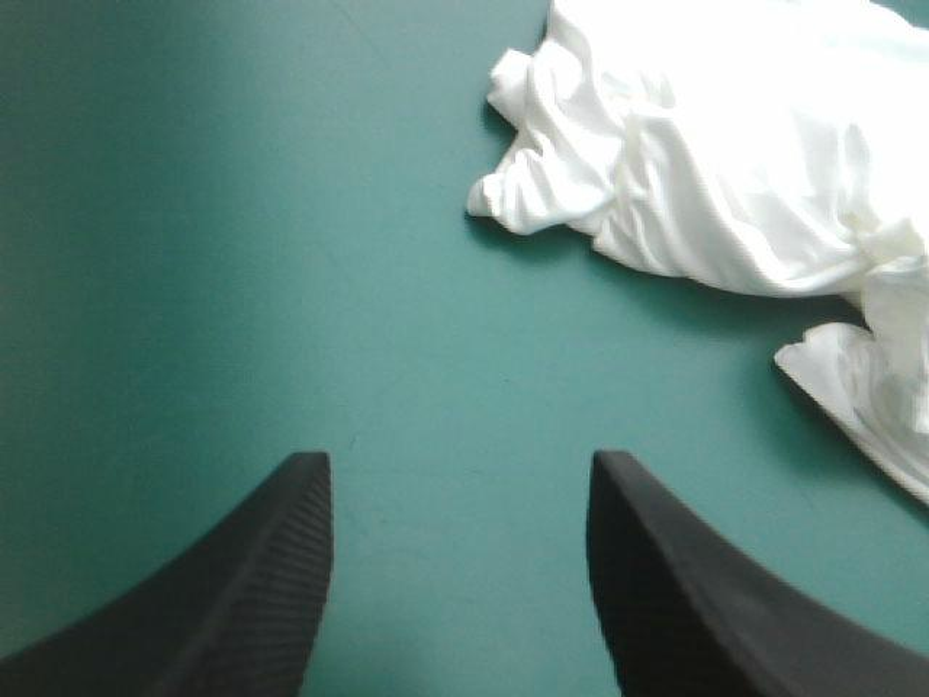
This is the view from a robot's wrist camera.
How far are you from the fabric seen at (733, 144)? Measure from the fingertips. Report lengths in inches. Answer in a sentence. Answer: Measured from the fingertips, the fabric seen at (733, 144) is 10.6 inches away.
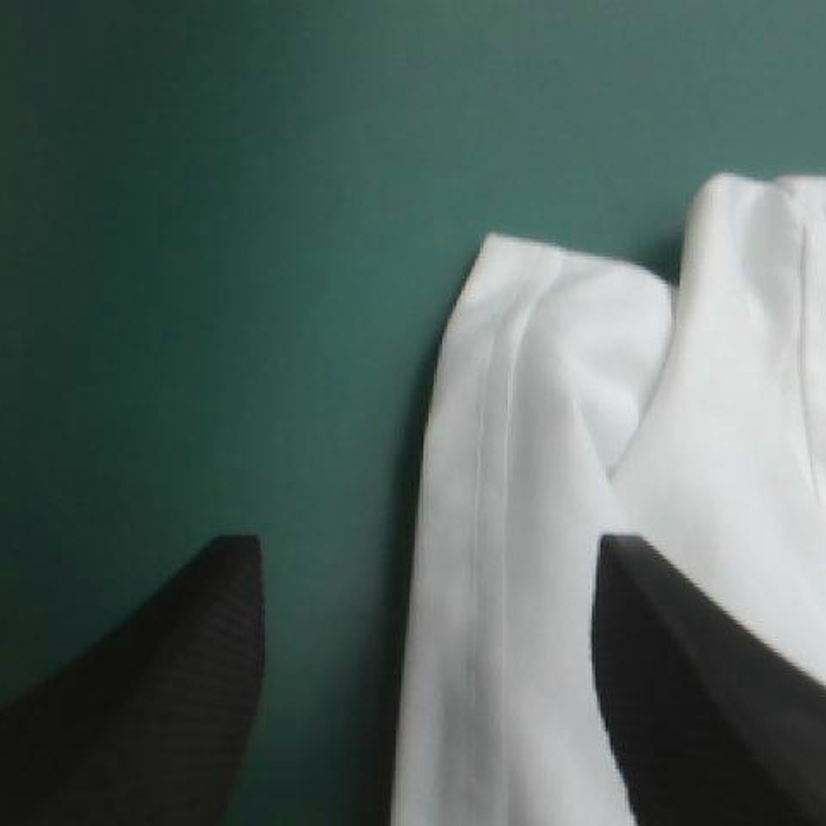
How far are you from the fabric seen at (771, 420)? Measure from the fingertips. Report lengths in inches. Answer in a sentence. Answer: Measured from the fingertips, the fabric seen at (771, 420) is 5.8 inches away.
